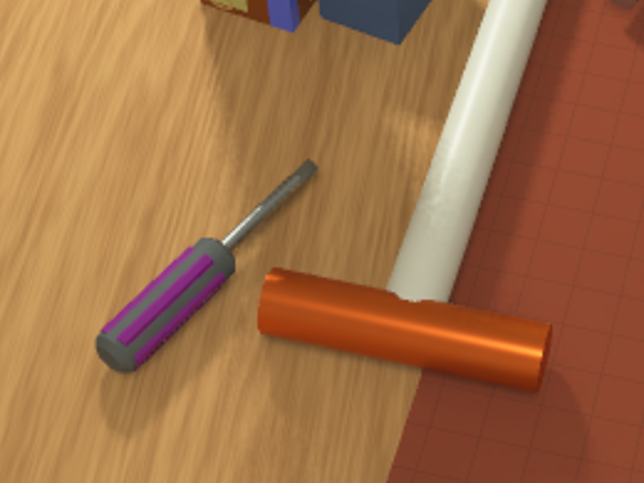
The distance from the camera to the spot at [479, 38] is 70 centimeters.
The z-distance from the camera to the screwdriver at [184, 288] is 64 centimeters.
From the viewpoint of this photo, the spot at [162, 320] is 63 centimeters away.
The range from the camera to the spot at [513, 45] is 70 centimeters.
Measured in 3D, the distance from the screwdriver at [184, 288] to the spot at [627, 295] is 17 centimeters.
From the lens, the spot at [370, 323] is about 61 centimeters away.
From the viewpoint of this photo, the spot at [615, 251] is 65 centimeters away.
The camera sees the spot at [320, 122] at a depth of 71 centimeters.
